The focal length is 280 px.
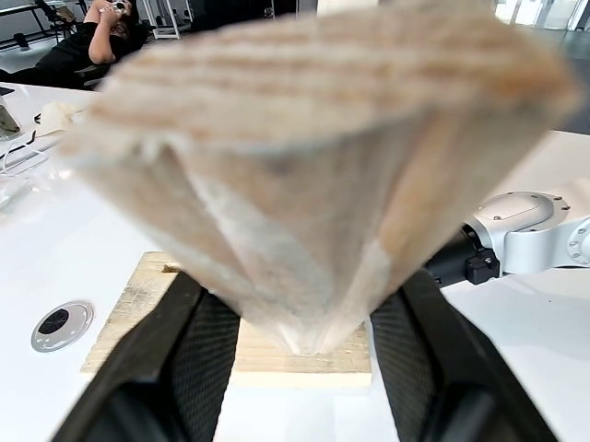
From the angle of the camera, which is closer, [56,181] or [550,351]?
[550,351]

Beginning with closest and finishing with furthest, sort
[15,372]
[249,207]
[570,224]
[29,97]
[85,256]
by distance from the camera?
[249,207]
[570,224]
[15,372]
[85,256]
[29,97]

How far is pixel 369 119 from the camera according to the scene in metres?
0.045

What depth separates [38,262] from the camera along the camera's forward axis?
0.349m

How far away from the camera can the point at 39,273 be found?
336 millimetres

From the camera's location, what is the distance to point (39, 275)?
33.3cm

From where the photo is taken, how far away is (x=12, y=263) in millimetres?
351

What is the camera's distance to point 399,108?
0.045m

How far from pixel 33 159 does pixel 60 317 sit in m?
0.458

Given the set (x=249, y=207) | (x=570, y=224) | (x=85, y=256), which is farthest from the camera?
(x=85, y=256)

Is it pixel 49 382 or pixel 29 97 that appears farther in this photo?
pixel 29 97

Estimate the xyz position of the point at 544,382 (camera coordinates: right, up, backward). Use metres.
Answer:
(0.193, -0.113, -0.220)

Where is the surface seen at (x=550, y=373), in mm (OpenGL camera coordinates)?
(202, -107, -224)

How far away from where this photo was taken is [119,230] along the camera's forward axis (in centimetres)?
38.3

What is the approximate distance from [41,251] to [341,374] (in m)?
0.410

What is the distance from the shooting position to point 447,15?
6.3 centimetres

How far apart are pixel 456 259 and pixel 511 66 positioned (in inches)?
7.75

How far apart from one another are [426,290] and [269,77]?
5.8 centimetres

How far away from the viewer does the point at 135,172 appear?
4.9 centimetres

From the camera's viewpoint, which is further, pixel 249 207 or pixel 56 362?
pixel 56 362

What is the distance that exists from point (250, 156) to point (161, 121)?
0.019 m

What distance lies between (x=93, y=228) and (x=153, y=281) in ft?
0.717

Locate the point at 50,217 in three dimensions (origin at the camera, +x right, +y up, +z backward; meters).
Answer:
(-0.372, 0.035, -0.414)
